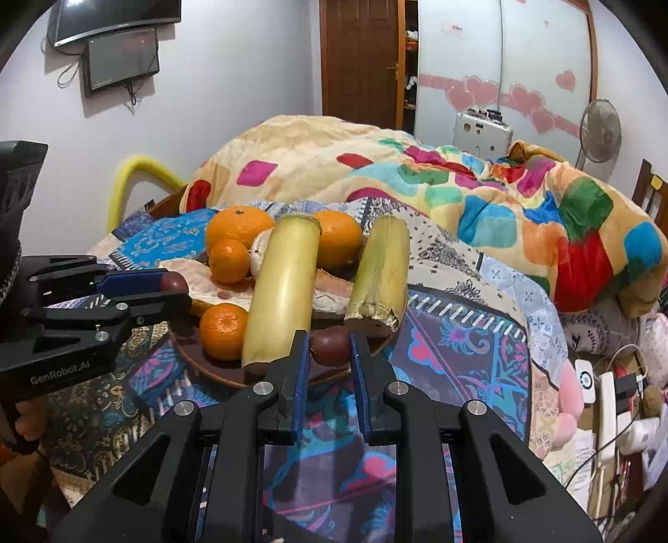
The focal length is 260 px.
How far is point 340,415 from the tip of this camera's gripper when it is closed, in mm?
48

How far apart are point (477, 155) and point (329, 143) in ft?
3.629

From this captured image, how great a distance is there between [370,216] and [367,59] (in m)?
2.484

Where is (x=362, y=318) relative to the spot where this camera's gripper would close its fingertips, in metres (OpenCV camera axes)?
(0.018, -0.014, 0.007)

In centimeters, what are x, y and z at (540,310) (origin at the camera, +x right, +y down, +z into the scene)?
(35.2, 5.4, 31.4)

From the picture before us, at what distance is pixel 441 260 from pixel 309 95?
268.5cm

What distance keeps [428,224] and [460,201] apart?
4.48 inches

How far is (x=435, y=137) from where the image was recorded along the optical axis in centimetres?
159.5

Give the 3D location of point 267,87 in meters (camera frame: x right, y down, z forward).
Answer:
(-0.474, -1.529, 1.628)

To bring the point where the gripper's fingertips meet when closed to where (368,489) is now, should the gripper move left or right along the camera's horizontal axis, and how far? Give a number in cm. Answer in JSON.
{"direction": "right", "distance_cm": 2.2}

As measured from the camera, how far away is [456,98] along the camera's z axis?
1.343m

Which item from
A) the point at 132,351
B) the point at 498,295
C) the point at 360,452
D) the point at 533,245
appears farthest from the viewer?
the point at 533,245

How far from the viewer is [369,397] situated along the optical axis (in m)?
0.074

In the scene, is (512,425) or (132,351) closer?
(512,425)

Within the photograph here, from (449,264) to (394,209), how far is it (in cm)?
14.1

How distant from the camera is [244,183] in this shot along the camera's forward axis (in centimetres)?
54.6

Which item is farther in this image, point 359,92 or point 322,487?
point 359,92

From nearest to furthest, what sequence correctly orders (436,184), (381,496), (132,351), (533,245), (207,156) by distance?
(381,496)
(132,351)
(533,245)
(436,184)
(207,156)

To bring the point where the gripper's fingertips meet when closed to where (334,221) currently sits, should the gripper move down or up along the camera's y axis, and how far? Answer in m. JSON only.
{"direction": "up", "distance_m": 0.083}

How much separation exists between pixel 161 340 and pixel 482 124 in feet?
5.618

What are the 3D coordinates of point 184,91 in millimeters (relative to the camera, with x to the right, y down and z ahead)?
(-805, -1055, 1018)

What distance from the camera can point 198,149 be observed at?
129.5 centimetres

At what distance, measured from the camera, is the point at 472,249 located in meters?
0.367

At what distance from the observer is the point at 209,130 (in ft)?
4.314

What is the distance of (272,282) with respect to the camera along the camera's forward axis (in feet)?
0.484

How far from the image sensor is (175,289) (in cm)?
14.8

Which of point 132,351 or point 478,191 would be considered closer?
point 132,351
